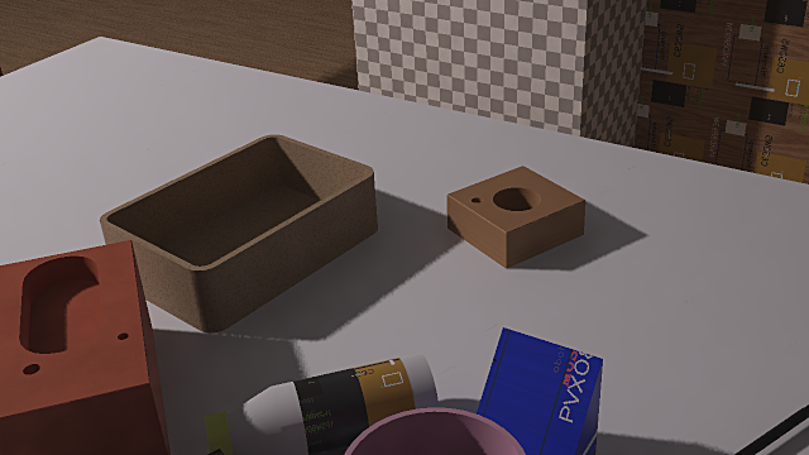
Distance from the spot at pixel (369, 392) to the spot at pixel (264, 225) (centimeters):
29.0
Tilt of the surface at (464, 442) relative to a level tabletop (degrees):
90
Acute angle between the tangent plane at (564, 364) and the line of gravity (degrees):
41
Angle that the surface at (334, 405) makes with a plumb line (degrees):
50
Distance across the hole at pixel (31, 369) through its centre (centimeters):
1.0
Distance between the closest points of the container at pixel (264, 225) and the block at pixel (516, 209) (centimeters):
6.1
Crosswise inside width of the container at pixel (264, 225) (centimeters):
12.4
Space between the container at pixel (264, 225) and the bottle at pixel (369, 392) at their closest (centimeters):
11.8
